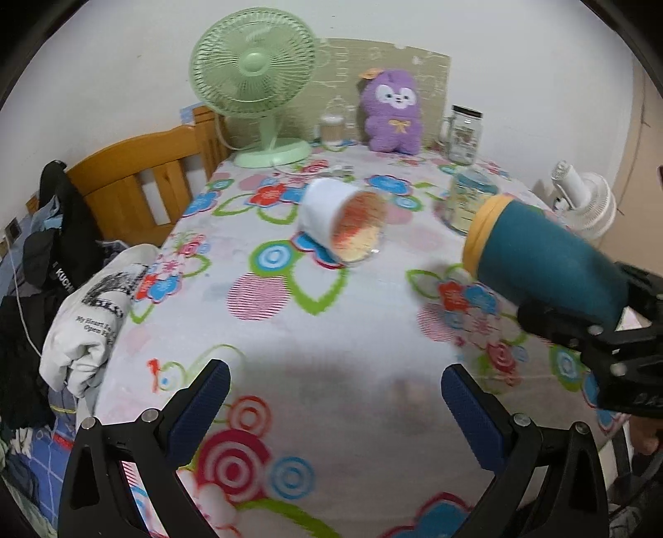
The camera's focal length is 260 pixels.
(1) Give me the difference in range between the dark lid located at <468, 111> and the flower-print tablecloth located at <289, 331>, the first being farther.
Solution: 8.1 inches
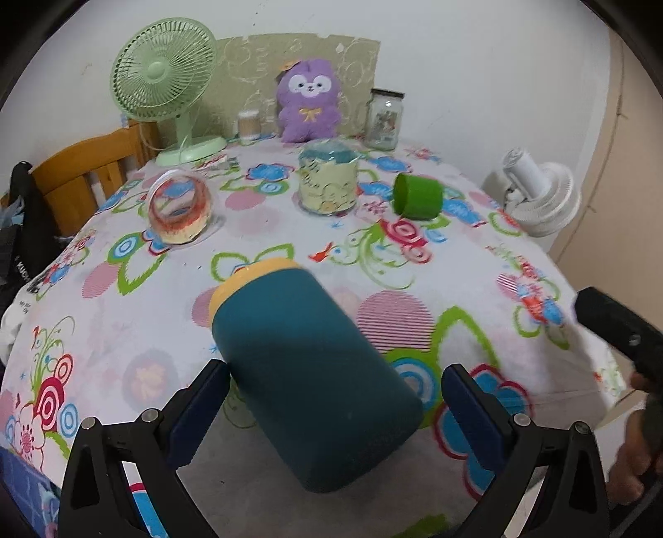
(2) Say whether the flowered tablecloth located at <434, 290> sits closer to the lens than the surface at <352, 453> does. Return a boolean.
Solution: false
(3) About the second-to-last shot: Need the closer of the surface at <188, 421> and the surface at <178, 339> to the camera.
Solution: the surface at <188, 421>
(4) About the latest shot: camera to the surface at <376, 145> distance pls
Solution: 19.2 inches
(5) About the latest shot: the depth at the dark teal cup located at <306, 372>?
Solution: 3.6 inches
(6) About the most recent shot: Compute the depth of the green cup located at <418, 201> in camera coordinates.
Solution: 10.1 inches
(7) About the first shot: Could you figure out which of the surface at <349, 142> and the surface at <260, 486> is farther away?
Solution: the surface at <349, 142>
